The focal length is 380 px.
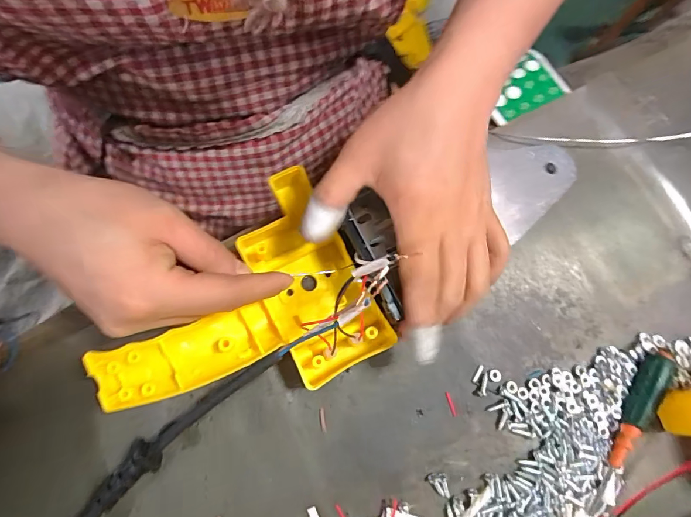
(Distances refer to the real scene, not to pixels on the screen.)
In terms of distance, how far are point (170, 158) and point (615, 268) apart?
337mm

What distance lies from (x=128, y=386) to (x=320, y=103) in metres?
0.24

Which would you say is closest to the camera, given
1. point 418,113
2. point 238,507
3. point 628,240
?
point 418,113

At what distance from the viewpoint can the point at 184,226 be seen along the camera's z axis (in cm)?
18.8

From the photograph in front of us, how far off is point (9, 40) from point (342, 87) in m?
0.21

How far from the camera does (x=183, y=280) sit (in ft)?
0.58

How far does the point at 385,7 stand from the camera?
0.743ft

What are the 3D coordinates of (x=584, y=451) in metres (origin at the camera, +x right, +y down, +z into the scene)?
(0.142, 0.115, 0.226)

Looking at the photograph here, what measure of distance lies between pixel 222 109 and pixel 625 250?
0.973ft

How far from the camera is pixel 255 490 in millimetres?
222

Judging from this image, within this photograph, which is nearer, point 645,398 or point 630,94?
point 645,398

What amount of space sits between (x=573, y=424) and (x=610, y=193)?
157mm

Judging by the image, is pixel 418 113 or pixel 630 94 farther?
pixel 630 94

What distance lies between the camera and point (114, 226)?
16.3 cm

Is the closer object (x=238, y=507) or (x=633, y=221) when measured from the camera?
(x=238, y=507)

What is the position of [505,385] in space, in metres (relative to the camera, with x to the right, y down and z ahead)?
(0.100, 0.080, 0.237)

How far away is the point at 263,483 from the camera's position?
0.22m

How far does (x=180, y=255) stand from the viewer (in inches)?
7.33

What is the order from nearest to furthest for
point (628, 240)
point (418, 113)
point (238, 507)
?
point (418, 113)
point (238, 507)
point (628, 240)

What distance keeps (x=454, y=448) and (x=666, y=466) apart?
129 mm

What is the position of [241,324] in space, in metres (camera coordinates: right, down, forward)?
(-0.062, 0.039, 0.226)

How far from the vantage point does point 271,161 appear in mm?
313

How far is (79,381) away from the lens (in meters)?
0.24
